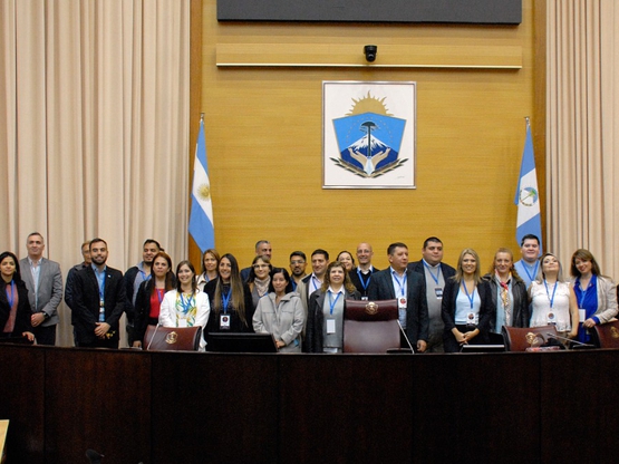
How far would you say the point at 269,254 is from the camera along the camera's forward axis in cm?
685

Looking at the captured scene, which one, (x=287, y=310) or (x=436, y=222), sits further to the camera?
(x=436, y=222)

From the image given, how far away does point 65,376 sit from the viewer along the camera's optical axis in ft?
15.7

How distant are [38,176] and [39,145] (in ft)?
0.98

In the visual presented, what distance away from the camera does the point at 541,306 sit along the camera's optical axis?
5.42 meters

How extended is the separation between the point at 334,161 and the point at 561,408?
4068 millimetres

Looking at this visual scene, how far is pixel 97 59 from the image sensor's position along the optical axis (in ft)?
25.0

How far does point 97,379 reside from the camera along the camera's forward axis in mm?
4679

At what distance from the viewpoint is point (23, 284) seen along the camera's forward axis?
6.15 m

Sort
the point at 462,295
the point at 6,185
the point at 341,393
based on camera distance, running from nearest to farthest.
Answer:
the point at 341,393
the point at 462,295
the point at 6,185

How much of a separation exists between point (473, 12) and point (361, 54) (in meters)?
1.22

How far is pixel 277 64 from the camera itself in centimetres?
780

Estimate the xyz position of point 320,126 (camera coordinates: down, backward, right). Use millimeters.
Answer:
(-1070, -7838, 115)

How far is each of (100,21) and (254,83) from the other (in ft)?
5.19

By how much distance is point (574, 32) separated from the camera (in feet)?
25.4

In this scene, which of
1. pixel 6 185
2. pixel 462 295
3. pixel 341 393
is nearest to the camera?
pixel 341 393

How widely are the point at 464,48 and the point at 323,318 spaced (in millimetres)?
3686

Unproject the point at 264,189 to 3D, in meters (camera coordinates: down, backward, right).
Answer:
(-0.43, -7.85, -0.45)

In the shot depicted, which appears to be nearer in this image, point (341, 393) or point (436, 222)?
point (341, 393)

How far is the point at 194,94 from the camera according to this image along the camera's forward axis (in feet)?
25.6

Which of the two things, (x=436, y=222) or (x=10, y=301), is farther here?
(x=436, y=222)

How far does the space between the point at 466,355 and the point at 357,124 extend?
390 centimetres

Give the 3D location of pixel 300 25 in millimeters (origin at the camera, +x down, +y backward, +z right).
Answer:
(-2102, -7857, -89)
